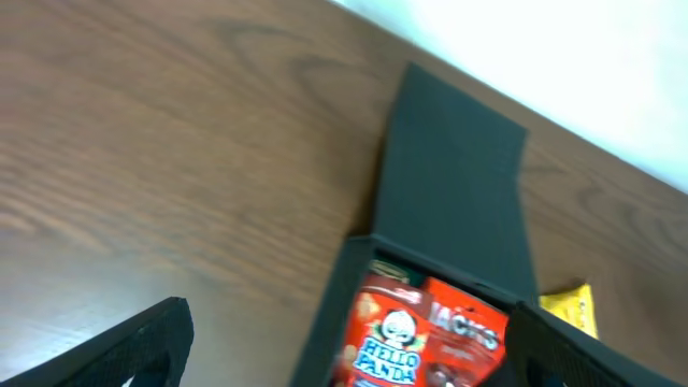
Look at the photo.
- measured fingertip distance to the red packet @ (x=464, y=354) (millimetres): 293
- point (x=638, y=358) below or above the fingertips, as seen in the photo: below
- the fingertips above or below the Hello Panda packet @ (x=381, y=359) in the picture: above
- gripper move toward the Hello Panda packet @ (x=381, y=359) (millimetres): right by 29; down by 177; forward by 128
